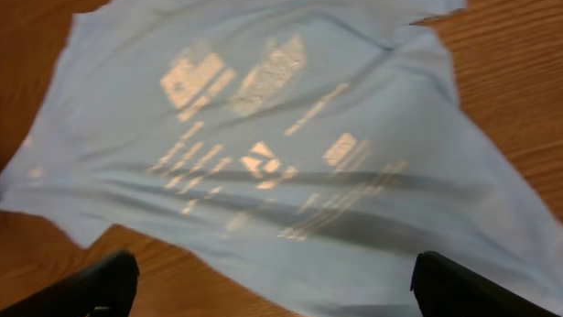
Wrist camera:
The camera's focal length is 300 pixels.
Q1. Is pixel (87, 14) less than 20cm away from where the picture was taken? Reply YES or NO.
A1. NO

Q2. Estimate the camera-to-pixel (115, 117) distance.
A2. 43.5cm

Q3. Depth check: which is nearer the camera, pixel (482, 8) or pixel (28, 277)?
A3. pixel (482, 8)

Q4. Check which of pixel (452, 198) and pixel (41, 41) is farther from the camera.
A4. pixel (41, 41)

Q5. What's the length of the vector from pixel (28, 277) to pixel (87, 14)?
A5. 45.4cm

